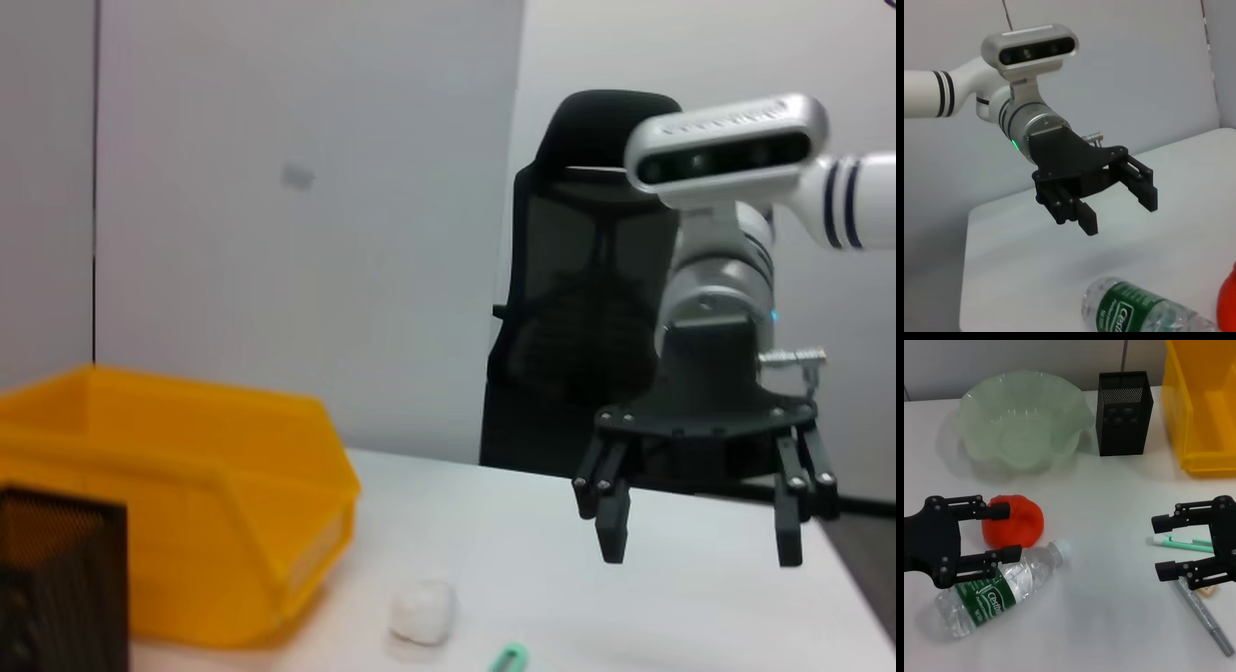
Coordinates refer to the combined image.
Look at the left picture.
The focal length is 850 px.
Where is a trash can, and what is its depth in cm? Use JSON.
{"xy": [184, 490], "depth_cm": 46.8}
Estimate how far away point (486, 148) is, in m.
0.805
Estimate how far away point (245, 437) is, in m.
0.595
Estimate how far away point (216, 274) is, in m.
0.846
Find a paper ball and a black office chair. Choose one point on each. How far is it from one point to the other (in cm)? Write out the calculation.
Paper ball: at (425, 611), depth ~ 50.8 cm
Black office chair: at (587, 280), depth ~ 216.0 cm
Offset in the image plane ~ 49.5 cm
Depth offset = 216.0 - 50.8 = 165.2 cm
Straight-line distance = sqrt(offset in the image plane**2 + depth offset**2) = sqrt(49.5**2 + 165.2**2) = 172.5 cm
